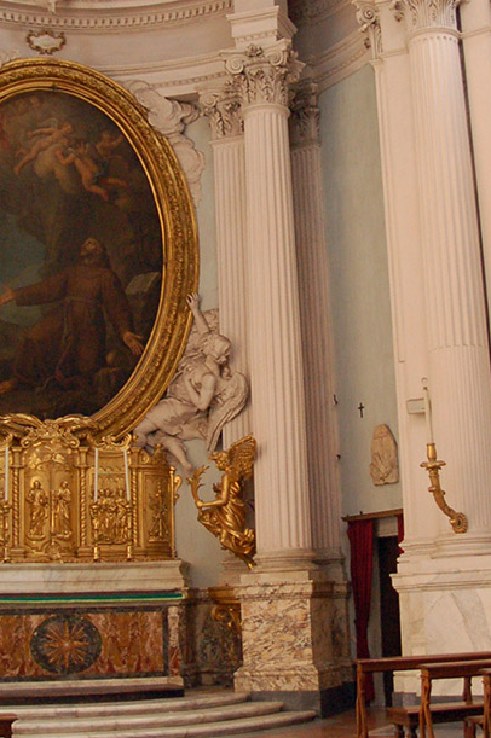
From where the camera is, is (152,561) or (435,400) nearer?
(435,400)

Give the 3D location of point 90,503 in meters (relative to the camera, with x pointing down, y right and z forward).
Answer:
(1.59, -1.85, 14.63)

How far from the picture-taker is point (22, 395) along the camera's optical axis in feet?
48.9

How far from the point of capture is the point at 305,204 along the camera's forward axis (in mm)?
15403

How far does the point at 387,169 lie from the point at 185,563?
528 centimetres

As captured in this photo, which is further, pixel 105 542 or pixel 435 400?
pixel 105 542

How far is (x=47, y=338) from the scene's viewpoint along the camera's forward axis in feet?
49.7

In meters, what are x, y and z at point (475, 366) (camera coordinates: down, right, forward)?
(-0.03, 2.28, 12.08)

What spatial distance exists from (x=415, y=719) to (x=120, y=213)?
9361mm

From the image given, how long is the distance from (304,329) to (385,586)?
324 centimetres

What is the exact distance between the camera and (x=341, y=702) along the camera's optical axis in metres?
13.6

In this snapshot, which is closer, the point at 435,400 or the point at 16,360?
the point at 435,400

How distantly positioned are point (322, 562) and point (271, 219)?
405cm

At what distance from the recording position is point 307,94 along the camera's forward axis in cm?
1550

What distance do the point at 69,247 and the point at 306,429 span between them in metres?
3.88

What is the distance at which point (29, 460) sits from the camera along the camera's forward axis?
572 inches

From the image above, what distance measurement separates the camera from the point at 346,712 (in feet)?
44.5

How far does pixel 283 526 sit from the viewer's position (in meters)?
13.7

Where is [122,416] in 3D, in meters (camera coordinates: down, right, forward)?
(0.58, -1.51, 15.09)

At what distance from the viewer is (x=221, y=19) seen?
15.9m

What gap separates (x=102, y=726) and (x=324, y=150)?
7829 mm
